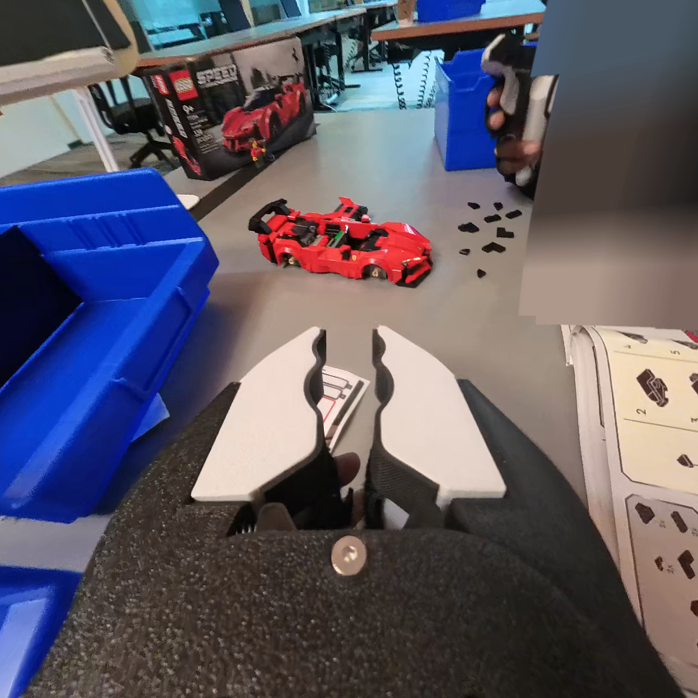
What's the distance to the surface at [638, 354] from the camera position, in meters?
0.161 meters
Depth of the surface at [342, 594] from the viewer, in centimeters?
4.5 centimeters
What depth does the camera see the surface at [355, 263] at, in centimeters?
26.7 centimeters
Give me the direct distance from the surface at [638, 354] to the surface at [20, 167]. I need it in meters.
5.225 meters
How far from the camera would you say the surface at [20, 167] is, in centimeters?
323.1 centimeters
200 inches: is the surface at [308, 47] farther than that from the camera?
no
